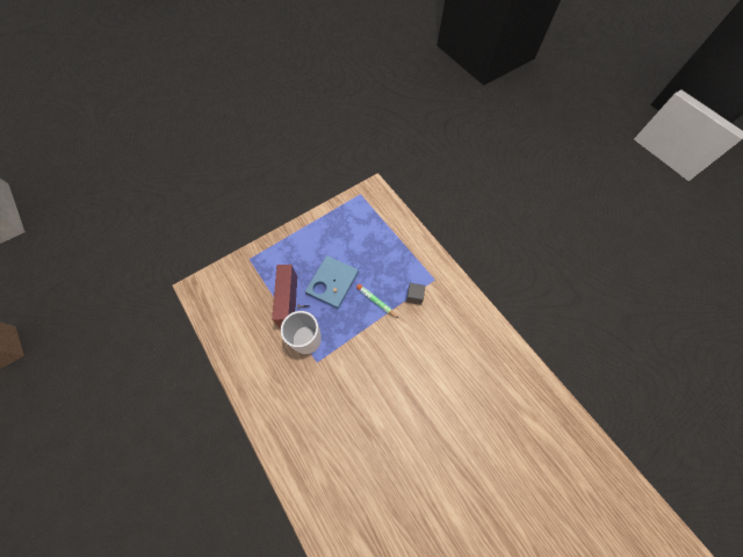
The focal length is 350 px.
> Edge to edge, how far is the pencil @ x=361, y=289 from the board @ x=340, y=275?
About 1 centimeter
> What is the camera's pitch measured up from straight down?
About 24°
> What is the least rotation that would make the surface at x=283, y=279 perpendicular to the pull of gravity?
About 1°
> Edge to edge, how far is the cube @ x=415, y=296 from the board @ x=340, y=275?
About 10 centimeters
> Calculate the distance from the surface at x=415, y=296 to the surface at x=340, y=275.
About 15 centimeters
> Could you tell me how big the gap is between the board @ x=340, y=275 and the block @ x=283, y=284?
About 2 centimeters
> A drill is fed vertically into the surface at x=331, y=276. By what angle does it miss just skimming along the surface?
About 89°
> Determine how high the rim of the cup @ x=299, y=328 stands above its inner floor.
About 7 centimeters
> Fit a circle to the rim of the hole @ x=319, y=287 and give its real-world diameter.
About 3 centimeters
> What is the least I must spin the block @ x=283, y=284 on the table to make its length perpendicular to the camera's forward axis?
About 88°
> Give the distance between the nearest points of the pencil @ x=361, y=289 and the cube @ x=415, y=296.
About 3 centimeters
